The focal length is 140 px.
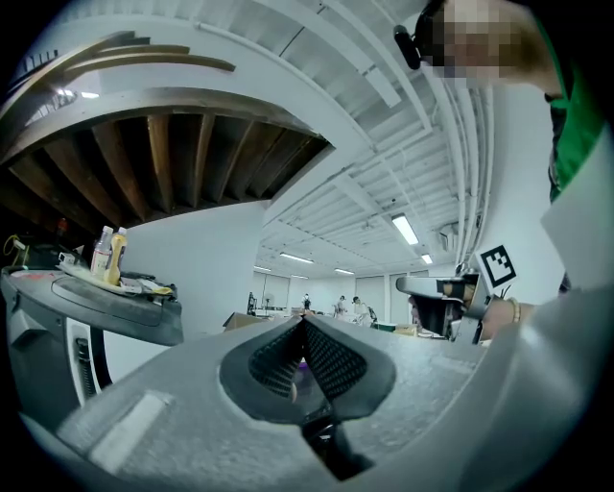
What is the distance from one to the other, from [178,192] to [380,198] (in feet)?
8.30

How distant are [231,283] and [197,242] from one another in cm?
65.3

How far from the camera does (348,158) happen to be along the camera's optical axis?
3.882 ft

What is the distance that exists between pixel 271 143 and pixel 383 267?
5.19 m

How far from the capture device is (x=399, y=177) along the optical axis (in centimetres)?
155.9

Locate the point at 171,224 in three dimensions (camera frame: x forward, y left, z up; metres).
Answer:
(1.220, 1.416, 0.209)

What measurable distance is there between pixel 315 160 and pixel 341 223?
1627 millimetres

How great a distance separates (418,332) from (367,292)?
2.23 m

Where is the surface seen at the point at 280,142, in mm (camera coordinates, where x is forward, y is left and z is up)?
(1122, 208, 896)

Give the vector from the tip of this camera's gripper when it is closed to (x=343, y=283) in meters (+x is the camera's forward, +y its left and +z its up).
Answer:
(5.247, -1.519, -1.484)

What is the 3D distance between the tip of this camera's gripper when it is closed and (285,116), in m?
1.15

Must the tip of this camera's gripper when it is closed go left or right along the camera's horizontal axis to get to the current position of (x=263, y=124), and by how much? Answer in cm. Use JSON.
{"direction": "left", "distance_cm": 29.4}

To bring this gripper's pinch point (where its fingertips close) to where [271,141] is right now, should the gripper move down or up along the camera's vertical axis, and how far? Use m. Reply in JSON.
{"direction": "up", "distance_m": 0.842}

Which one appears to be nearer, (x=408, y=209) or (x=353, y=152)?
(x=353, y=152)

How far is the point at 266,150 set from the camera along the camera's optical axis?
1049 millimetres

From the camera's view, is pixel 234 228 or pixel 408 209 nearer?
pixel 234 228

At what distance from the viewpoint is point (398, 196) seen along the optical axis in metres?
1.89

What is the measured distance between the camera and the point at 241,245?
5.984ft

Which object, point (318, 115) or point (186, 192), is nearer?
point (318, 115)

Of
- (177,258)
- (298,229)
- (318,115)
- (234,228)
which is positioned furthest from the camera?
(298,229)

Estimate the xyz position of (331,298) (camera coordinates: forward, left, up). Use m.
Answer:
(5.254, -1.033, -2.064)

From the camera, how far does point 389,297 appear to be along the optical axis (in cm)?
478.2

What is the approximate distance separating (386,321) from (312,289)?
9.960 ft

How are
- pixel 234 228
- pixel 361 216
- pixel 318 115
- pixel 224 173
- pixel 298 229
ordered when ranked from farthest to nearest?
1. pixel 298 229
2. pixel 361 216
3. pixel 234 228
4. pixel 224 173
5. pixel 318 115

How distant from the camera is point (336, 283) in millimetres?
5452

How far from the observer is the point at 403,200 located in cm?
195.2

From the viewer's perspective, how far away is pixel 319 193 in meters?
2.06
